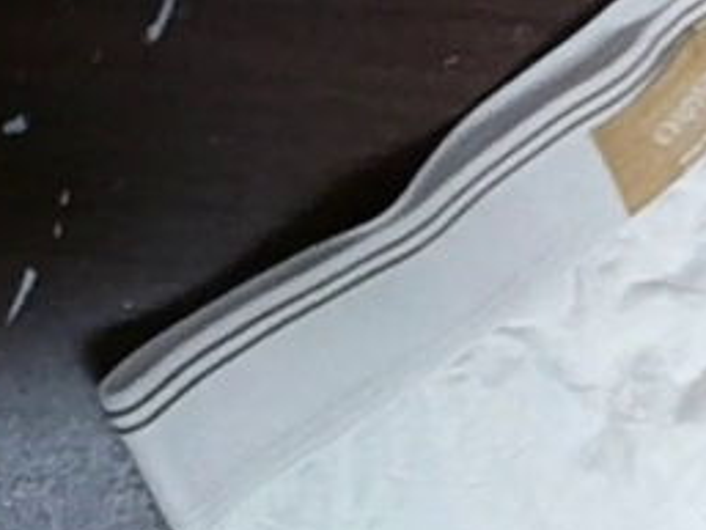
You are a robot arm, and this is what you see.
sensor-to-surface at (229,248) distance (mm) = 169
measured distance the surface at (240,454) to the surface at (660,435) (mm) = 110
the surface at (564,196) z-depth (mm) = 191
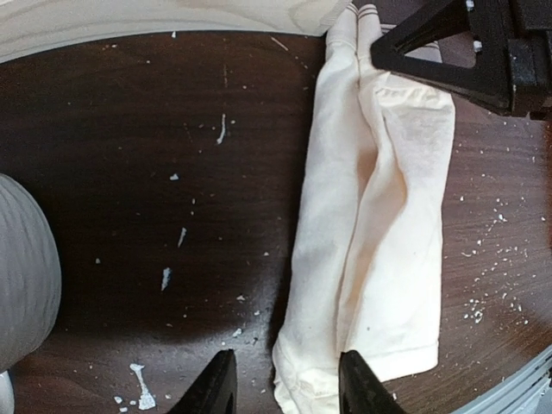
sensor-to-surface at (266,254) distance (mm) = 148
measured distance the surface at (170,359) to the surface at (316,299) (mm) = 84
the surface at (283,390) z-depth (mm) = 144
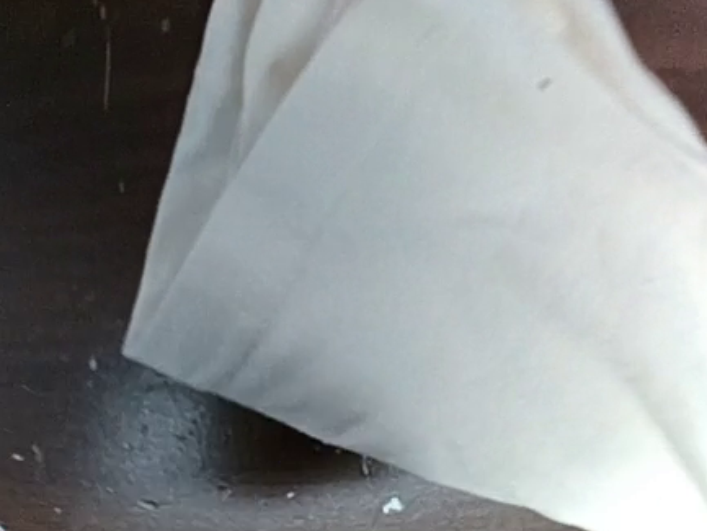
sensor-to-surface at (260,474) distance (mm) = 117
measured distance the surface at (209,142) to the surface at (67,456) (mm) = 78
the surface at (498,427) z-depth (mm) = 104
